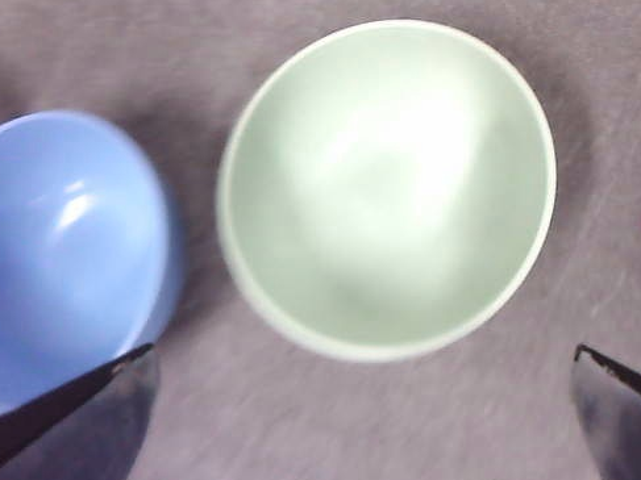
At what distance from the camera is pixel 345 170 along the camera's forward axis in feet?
0.96

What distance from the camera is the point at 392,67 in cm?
26.6

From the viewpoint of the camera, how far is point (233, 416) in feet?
0.96

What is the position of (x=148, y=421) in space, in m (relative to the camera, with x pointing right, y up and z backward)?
(-0.029, -0.031, -0.103)

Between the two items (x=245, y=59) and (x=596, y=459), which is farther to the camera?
(x=245, y=59)

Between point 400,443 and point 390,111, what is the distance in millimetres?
156

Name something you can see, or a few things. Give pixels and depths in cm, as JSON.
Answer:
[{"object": "blue ridged bowl", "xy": [49, 254], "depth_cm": 33.9}]

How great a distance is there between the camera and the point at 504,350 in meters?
0.26

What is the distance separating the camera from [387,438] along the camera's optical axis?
267 millimetres

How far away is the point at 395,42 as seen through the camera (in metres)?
0.26

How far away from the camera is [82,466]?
87 millimetres

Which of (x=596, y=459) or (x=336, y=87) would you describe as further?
(x=336, y=87)

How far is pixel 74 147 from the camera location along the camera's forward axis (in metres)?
0.31

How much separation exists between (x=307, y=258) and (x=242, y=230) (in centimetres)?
3.9

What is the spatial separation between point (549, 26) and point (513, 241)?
0.12m

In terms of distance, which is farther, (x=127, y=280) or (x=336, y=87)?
(x=127, y=280)

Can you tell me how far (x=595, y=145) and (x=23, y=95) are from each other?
32.6 cm

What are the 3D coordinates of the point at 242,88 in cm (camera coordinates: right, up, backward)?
(-4.1, 8.1, -32.4)
